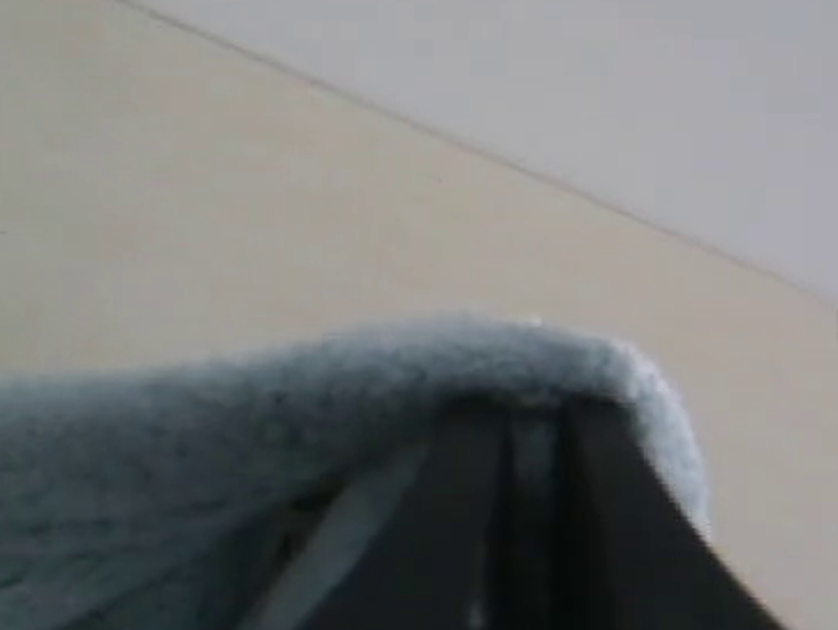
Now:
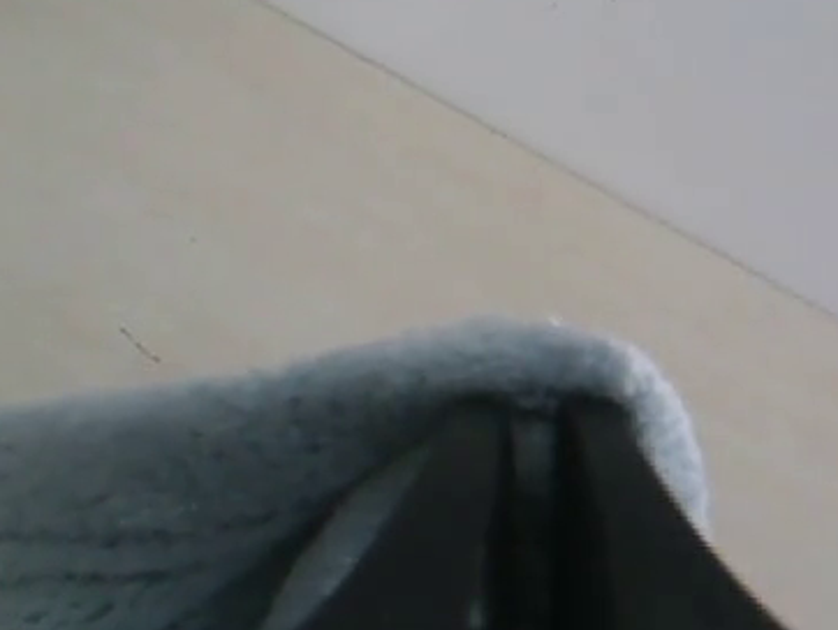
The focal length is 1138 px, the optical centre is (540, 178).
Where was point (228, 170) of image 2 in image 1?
[34, 154]
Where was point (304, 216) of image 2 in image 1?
[124, 194]
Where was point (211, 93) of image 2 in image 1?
[8, 74]
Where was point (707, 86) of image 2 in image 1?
[533, 20]
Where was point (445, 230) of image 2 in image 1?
[280, 193]
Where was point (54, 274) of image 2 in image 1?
out of view
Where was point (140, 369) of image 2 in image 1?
out of view
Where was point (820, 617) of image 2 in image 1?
hidden
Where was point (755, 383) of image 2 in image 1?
[611, 310]
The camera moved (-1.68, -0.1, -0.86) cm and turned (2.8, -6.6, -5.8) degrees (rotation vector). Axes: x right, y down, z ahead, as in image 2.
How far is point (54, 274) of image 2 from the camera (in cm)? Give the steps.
Same point in image 1: out of view, so can't triangulate
Depth by eye ≈ 50.8 cm
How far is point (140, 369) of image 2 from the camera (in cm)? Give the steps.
Same point in image 1: out of view, so can't triangulate
Depth by eye ≈ 49.8 cm
